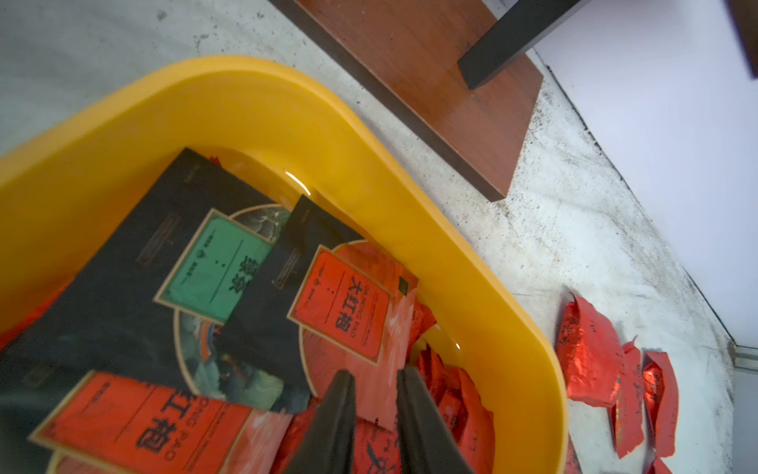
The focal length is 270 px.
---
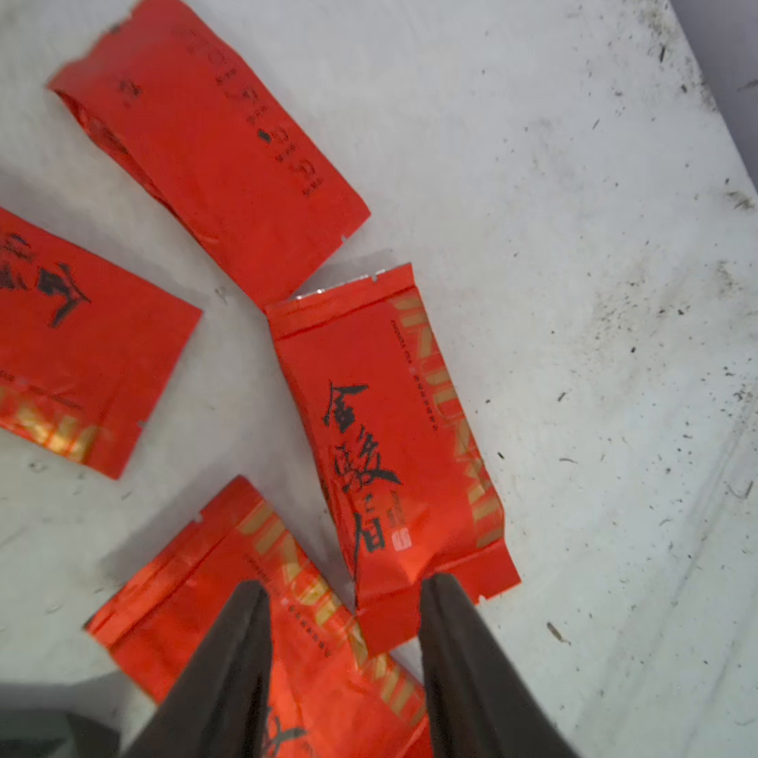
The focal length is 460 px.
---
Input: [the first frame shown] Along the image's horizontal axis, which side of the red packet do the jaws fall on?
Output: Left
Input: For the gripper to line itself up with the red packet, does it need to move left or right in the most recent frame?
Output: Left
